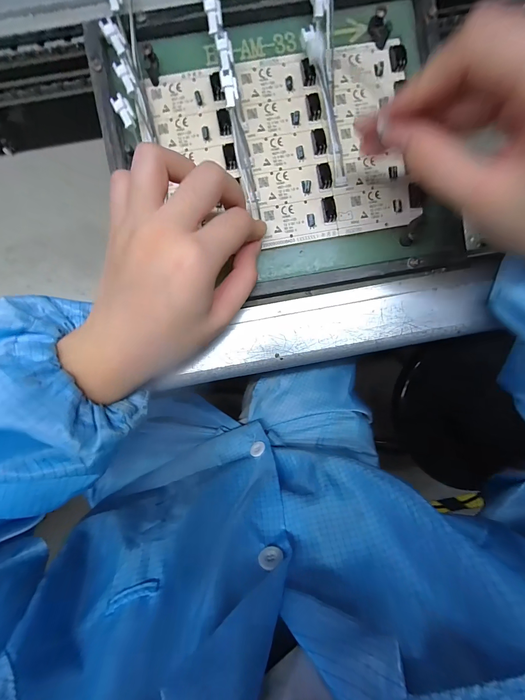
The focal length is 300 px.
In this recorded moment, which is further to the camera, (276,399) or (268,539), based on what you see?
(276,399)

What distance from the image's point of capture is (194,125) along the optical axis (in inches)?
8.46

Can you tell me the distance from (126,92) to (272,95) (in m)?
0.101

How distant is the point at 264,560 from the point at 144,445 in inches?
11.44

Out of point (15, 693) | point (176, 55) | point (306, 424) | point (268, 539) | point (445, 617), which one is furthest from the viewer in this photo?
point (306, 424)

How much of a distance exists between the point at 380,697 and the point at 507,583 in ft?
0.306

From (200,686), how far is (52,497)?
145mm

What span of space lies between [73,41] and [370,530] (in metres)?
0.432

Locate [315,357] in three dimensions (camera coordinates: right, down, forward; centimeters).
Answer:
(3.9, 0.6, 22.1)

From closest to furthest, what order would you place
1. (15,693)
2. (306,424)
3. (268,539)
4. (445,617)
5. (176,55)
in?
1. (15,693)
2. (445,617)
3. (176,55)
4. (268,539)
5. (306,424)

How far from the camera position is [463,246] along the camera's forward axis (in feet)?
0.718

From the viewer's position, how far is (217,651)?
165 millimetres

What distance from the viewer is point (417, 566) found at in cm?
20.9

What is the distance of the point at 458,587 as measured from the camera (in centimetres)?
18.3

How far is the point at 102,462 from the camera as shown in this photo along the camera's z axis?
20.7 cm

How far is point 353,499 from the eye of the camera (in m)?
0.265

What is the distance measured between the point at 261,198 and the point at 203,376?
0.138 metres

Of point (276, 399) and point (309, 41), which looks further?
point (276, 399)

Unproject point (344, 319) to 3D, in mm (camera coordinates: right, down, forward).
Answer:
(60, -22, 218)

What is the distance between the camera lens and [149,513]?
11.57 inches

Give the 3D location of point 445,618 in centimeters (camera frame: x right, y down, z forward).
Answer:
(11.3, 16.6, 18.5)

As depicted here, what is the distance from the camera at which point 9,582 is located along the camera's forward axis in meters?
0.208
